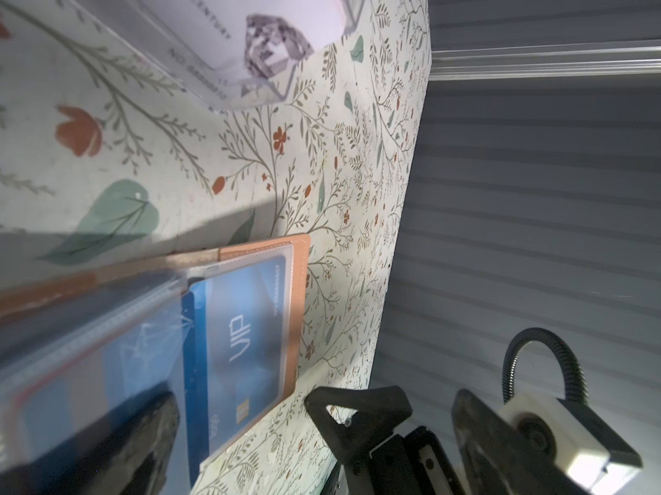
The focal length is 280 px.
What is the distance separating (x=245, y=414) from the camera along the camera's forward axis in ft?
0.475

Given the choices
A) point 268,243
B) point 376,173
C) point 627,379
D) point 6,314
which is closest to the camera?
point 6,314

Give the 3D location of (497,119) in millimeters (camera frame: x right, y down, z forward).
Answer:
(337, -245, 591)

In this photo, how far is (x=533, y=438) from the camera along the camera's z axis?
0.141m

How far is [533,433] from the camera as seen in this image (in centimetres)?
14.1

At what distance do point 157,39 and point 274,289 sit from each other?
0.337ft

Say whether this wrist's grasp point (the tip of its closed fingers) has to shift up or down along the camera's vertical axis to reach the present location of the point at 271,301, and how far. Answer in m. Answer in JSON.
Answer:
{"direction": "up", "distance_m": 0.025}

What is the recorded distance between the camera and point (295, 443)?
272 millimetres

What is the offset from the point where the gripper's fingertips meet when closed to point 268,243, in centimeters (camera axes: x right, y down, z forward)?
(-2.4, -5.3, 4.0)

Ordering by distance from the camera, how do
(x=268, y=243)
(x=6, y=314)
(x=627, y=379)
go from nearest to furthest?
(x=6, y=314) < (x=268, y=243) < (x=627, y=379)

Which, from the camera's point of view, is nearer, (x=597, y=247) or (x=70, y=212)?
(x=70, y=212)

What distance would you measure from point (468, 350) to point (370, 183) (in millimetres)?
451

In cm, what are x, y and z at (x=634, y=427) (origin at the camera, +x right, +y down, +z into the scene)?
(52.5, 29.2, 51.6)

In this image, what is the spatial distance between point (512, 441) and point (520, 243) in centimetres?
60.1

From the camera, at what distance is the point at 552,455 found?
132mm

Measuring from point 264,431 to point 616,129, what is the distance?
0.719 meters

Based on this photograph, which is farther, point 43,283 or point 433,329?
point 433,329

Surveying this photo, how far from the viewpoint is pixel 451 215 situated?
2.028 feet

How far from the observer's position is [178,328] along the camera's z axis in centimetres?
9.2

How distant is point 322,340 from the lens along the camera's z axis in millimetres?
288

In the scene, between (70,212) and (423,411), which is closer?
(70,212)

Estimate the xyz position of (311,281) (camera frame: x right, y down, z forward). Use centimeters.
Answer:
(-1.7, 2.7, 23.5)

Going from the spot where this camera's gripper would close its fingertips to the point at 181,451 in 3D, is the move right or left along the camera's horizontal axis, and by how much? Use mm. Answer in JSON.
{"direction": "left", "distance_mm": 51}

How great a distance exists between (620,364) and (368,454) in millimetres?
576

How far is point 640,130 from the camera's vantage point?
0.515 m

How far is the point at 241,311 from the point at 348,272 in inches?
8.27

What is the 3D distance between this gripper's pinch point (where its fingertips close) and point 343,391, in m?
0.095
